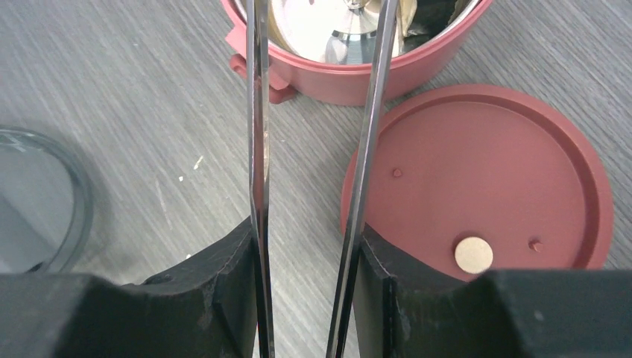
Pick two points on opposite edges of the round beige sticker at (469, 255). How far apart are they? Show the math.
Actual span ≈ 2.1 cm
Edges: (454, 255), (493, 255)
Apparent span = 493 − 454 = 39 px
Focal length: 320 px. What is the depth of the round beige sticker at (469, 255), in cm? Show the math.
Distance from the camera = focal length × actual span / apparent span = 320 × 2.1 / 39 = 17.2 cm
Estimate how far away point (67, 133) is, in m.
0.246
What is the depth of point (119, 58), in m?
0.238
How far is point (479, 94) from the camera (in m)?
0.186
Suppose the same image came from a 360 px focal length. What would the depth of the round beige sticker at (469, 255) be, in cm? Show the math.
Distance from the camera = focal length × actual span / apparent span = 360 × 2.1 / 39 = 19.4 cm
